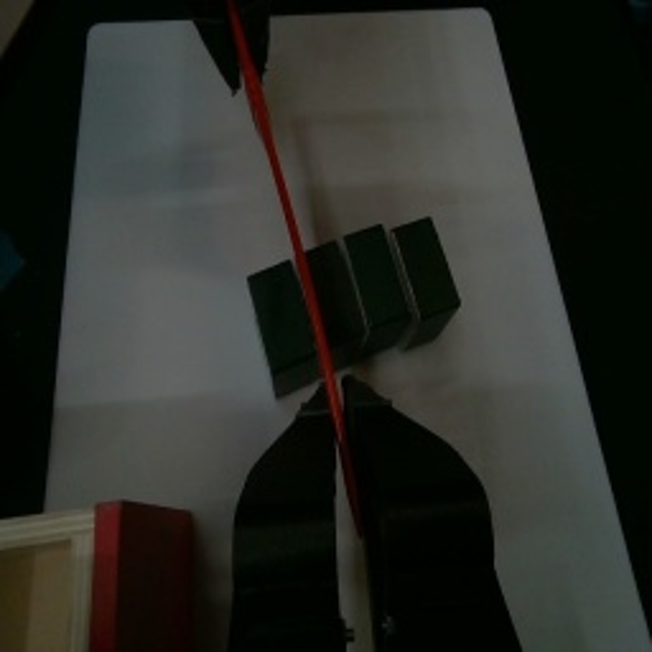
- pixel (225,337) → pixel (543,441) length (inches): 6.0
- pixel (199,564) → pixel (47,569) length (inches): 2.4
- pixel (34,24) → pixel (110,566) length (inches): 10.6
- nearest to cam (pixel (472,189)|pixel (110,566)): pixel (110,566)
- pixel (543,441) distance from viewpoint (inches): 7.0
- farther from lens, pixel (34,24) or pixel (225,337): pixel (34,24)
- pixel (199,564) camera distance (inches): 6.2
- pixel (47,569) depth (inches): 6.1
